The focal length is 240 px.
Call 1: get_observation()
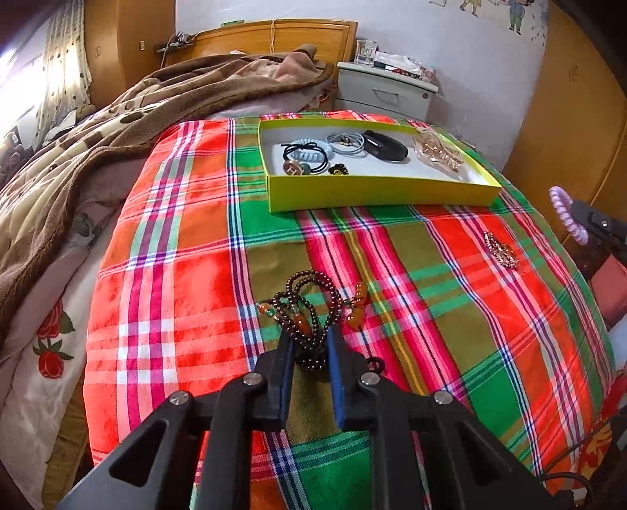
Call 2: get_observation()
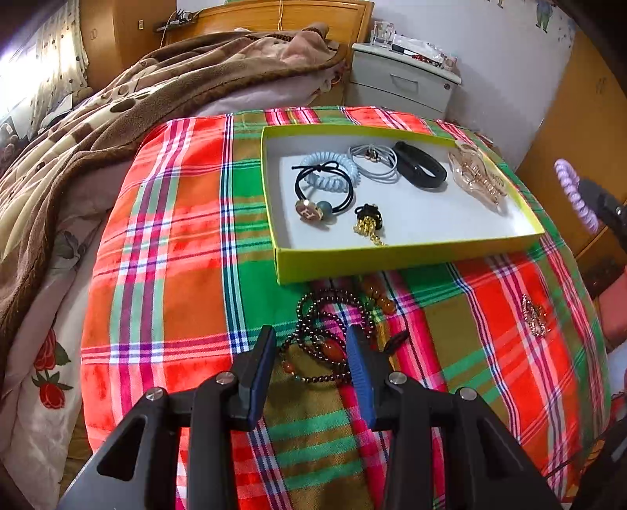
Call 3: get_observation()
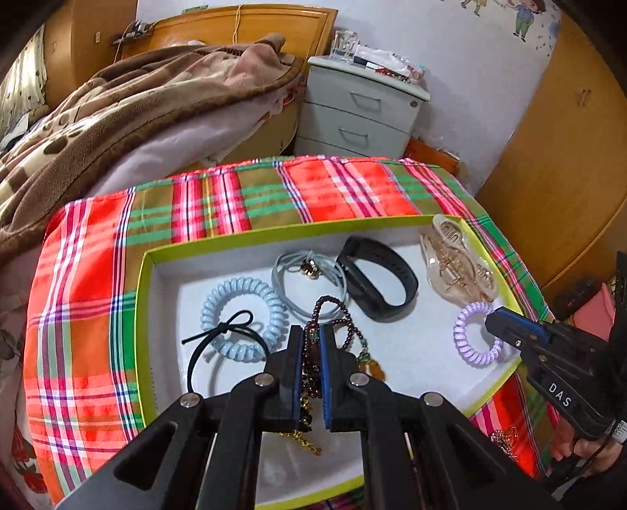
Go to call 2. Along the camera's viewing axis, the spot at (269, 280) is 148 millimetres out.
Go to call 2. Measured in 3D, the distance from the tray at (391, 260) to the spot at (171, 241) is 153 millimetres.
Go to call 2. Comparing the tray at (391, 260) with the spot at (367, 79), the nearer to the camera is the tray at (391, 260).
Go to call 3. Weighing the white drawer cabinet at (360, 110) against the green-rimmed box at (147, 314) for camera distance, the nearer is the green-rimmed box.
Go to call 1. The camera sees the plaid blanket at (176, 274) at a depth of 145 millimetres.
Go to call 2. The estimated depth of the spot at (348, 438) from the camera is 103 millimetres.
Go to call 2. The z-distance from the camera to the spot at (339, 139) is 216 millimetres.
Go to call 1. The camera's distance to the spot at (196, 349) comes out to 118 millimetres.
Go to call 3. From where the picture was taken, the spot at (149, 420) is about 78 millimetres away.
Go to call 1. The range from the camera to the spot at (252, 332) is 129 millimetres.
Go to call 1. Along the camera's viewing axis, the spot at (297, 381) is 114 millimetres out.
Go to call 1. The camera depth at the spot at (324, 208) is 200 millimetres.
